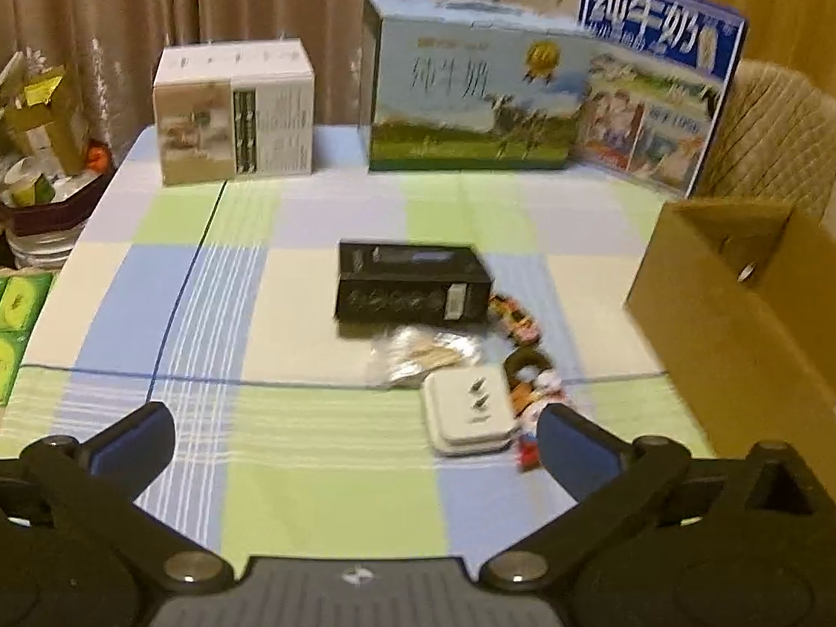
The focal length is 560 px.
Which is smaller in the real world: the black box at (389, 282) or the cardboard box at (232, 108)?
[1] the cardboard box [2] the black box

[2] the black box

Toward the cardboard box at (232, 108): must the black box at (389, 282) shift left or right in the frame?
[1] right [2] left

[2] left

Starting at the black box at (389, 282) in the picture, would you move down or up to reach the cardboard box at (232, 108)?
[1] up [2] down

[1] up

